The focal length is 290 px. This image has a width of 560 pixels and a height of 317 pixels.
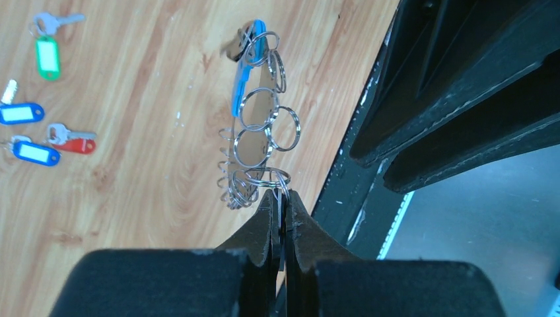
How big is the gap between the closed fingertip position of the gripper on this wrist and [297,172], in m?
0.24

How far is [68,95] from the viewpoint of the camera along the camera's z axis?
0.34 m

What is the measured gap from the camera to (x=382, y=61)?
385 mm

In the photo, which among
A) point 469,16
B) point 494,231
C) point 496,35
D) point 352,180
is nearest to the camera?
point 496,35

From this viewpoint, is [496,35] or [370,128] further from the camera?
[370,128]

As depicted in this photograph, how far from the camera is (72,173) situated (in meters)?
0.35

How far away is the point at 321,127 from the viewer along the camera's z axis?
38.7cm

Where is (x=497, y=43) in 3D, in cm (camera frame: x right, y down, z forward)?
(6.1, -3.4, 8.1)

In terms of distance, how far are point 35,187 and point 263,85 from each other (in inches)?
12.03

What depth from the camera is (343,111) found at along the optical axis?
0.39 meters

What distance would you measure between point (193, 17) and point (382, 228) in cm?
37.9

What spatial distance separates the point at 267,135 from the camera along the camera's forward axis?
37.1 centimetres

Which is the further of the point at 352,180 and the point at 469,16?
the point at 352,180

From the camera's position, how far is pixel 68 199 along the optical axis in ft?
1.15

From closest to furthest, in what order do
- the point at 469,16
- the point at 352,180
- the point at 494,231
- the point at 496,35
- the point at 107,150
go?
1. the point at 496,35
2. the point at 469,16
3. the point at 107,150
4. the point at 352,180
5. the point at 494,231

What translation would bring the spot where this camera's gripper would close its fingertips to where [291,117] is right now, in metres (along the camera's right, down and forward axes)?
(0.010, -0.076, 0.229)

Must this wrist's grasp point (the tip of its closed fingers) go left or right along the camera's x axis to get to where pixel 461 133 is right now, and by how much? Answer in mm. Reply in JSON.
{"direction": "right", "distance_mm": 75}

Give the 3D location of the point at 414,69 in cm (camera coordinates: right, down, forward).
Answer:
(5.3, -3.8, 11.6)

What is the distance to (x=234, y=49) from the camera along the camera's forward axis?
35.6cm

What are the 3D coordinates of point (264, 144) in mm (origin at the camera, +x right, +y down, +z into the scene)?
(-27, -21, 376)

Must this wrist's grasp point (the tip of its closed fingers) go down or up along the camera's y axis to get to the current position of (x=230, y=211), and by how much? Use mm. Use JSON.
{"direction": "down", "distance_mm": 50}

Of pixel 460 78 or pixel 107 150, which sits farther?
pixel 107 150

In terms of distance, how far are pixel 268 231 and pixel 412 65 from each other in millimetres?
91

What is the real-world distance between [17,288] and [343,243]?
1.394 ft

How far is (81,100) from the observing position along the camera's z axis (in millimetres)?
337

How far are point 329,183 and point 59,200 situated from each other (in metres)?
0.34

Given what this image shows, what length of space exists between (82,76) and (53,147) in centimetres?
9.2
